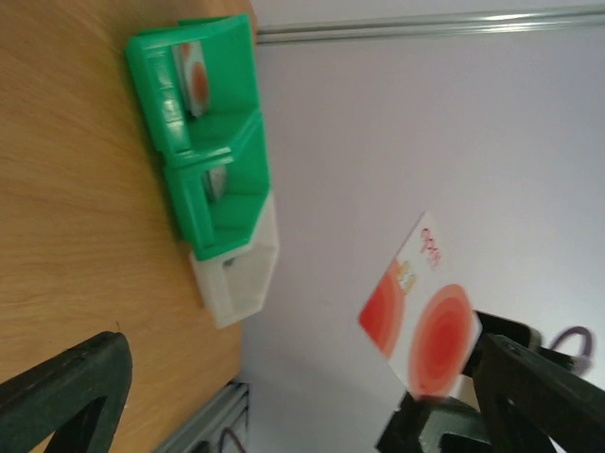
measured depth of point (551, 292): 655 mm.
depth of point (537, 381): 69 mm.
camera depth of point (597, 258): 647 mm.
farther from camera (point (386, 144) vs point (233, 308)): Point (386, 144).
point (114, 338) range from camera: 88 mm.
